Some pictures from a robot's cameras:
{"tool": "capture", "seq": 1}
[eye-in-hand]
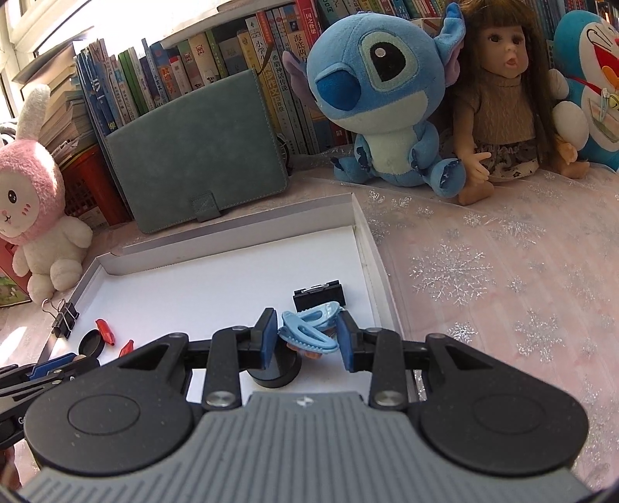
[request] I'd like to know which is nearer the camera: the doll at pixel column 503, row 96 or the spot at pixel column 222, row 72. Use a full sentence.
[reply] Comparing the doll at pixel column 503, row 96 and the spot at pixel column 222, row 72, the smaller distance from the camera belongs to the doll at pixel column 503, row 96.
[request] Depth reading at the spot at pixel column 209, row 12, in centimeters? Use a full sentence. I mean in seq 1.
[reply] The range from the camera to the spot at pixel column 209, row 12 is 40.2 cm.
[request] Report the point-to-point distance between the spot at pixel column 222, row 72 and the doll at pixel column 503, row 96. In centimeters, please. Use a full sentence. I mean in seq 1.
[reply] The doll at pixel column 503, row 96 lies at a distance from the spot at pixel column 222, row 72 of about 35.0 cm.
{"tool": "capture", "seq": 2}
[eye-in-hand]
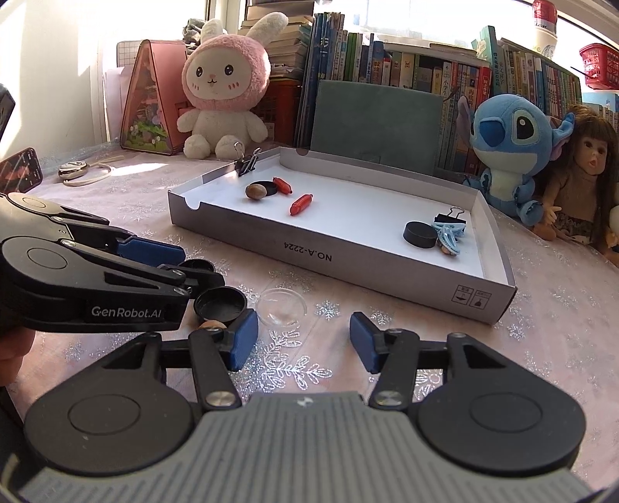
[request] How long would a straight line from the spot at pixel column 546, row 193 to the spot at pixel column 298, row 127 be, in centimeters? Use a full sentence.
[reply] The distance separating the spot at pixel column 546, row 193 and the spot at pixel column 298, row 127 is roughly 47.7 cm.
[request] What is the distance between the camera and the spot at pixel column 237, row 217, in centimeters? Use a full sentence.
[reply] The depth at the spot at pixel column 237, row 217 is 22.1 cm.
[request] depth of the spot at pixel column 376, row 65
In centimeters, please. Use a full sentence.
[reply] The depth of the spot at pixel column 376, row 65 is 46.1 cm.
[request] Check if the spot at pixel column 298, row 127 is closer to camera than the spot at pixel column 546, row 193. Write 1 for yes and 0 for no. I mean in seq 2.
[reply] 0
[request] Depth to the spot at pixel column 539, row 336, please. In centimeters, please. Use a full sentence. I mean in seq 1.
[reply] The depth of the spot at pixel column 539, row 336 is 13.3 cm.
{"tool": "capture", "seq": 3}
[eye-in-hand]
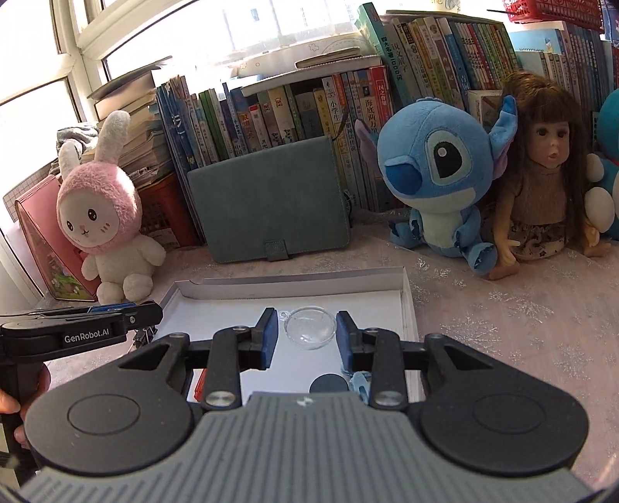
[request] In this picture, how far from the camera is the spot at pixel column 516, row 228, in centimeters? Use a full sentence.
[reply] The camera sees the spot at pixel column 516, row 228 at a depth of 29.5 cm.
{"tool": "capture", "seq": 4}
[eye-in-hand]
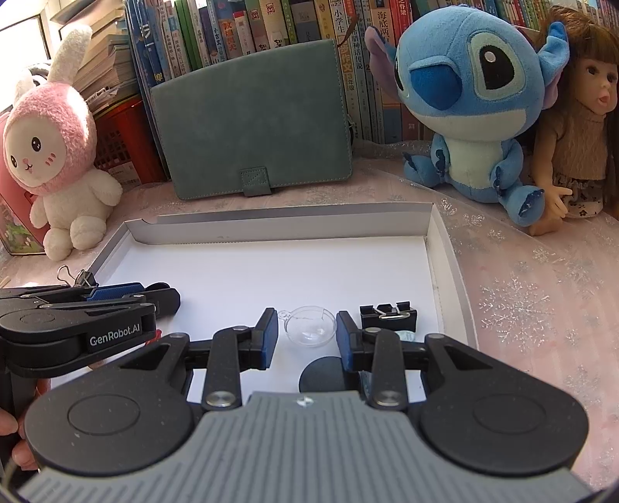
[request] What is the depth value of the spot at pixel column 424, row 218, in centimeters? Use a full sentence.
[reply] The z-distance from the camera to the spot at pixel column 424, row 218 is 21.0 cm.
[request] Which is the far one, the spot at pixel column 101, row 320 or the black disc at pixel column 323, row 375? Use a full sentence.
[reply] In terms of distance to the camera, between the spot at pixel column 101, row 320 and the black disc at pixel column 323, row 375 the larger belongs to the black disc at pixel column 323, row 375.
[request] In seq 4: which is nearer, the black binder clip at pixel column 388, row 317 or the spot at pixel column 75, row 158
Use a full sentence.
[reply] Between the black binder clip at pixel column 388, row 317 and the spot at pixel column 75, row 158, the one that comes first in depth is the black binder clip at pixel column 388, row 317.
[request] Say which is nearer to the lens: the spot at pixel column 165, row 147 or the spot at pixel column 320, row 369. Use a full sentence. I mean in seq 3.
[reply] Of the two, the spot at pixel column 165, row 147 and the spot at pixel column 320, row 369, the one nearest the camera is the spot at pixel column 320, row 369.
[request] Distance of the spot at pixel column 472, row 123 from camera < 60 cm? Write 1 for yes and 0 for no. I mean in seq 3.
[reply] 1
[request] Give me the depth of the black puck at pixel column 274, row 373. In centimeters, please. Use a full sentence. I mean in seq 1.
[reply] The black puck at pixel column 274, row 373 appears at a camera distance of 15.3 cm.
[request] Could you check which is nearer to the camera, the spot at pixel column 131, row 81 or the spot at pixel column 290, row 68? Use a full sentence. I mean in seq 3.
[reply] In the comparison between the spot at pixel column 131, row 81 and the spot at pixel column 290, row 68, the closer to the camera is the spot at pixel column 131, row 81.
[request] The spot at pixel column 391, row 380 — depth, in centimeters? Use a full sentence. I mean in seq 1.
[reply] From the lens, the spot at pixel column 391, row 380 is about 6.4 cm away.
